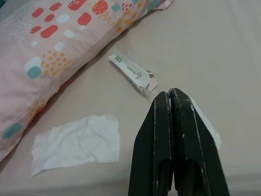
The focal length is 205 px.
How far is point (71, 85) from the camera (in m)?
0.488
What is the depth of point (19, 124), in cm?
41.7
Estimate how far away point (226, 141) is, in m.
0.346
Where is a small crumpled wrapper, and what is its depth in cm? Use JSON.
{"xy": [133, 70], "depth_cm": 43.0}
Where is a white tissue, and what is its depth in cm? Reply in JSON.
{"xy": [76, 144], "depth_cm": 40.2}
